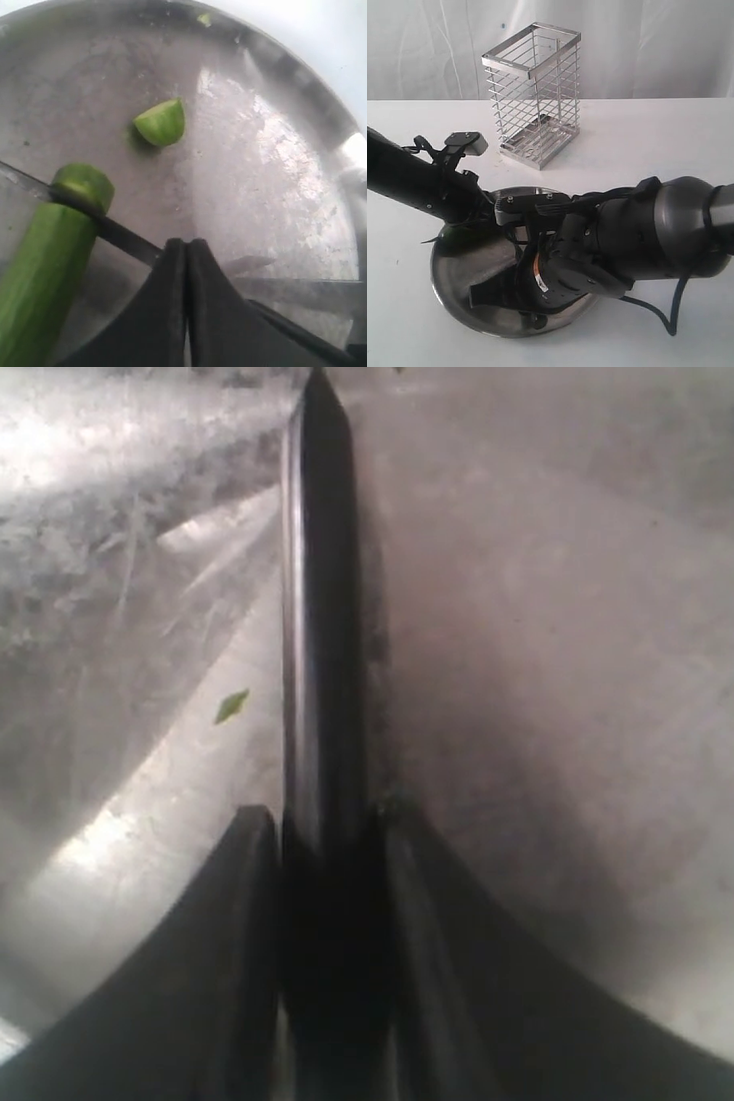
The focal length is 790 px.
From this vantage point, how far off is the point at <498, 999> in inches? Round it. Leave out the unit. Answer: 3
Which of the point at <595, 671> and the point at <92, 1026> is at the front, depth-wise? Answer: point at <92, 1026>
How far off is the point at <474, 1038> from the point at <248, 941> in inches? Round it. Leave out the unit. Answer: 1
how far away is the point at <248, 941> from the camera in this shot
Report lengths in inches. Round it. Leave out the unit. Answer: 3
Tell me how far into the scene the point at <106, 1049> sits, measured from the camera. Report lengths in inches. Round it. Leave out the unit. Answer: 3
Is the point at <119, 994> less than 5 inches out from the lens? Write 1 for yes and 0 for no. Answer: 1
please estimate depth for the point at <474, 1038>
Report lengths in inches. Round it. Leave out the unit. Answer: 3
